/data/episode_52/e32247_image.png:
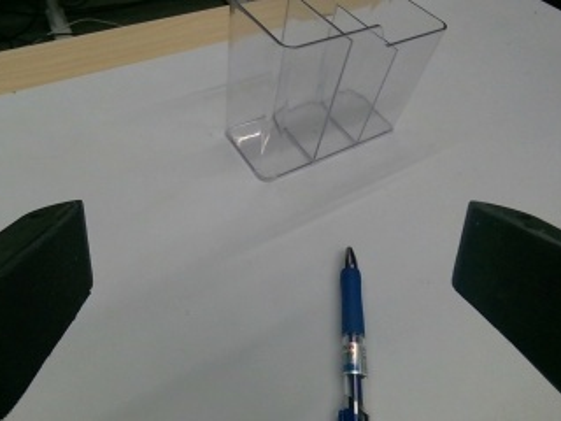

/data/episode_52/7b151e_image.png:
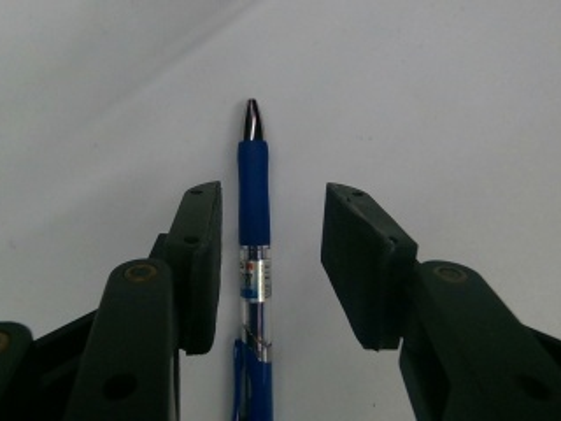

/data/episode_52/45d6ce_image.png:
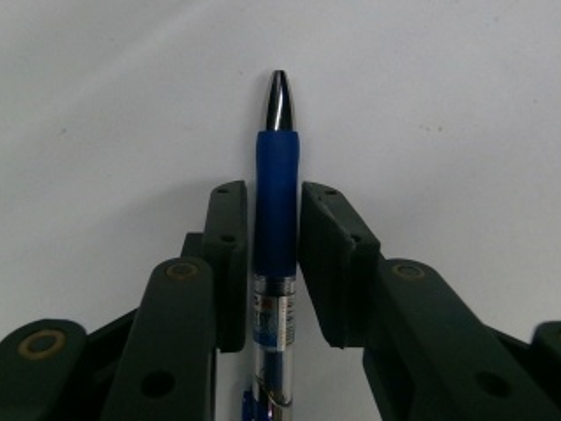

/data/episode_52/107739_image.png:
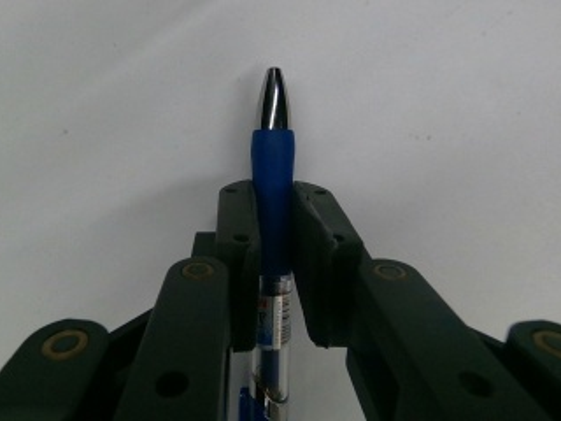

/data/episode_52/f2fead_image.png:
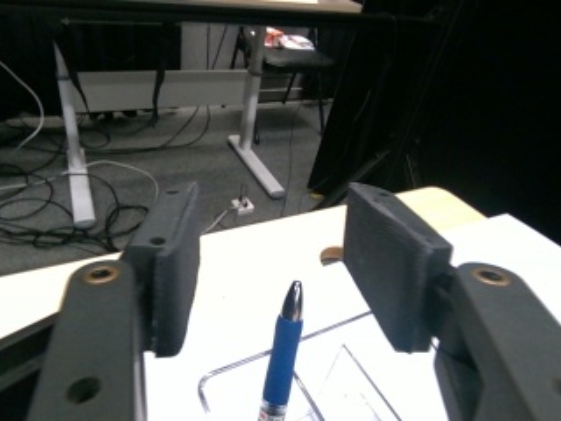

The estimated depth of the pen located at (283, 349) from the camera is 16 centimeters.
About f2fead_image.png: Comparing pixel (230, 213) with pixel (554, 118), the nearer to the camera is pixel (554, 118).
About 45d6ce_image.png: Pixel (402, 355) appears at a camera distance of 6 centimeters.
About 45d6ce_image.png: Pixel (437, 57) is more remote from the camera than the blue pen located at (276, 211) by 2 centimeters.
